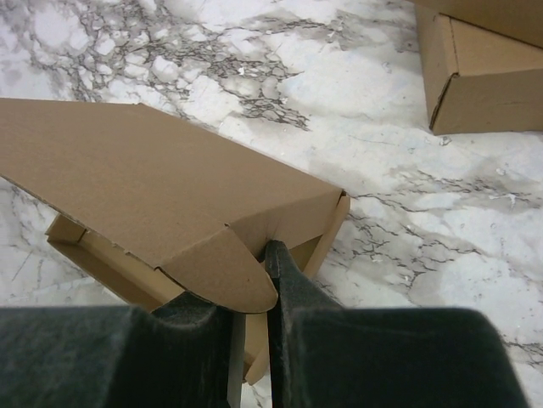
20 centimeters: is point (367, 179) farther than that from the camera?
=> yes
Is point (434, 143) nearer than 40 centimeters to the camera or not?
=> yes
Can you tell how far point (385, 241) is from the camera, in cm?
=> 23.1 centimeters, roughly.
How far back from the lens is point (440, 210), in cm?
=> 22.9 centimeters or so.
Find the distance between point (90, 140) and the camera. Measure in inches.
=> 6.2 inches.
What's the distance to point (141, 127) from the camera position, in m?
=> Roughly 0.208 meters.
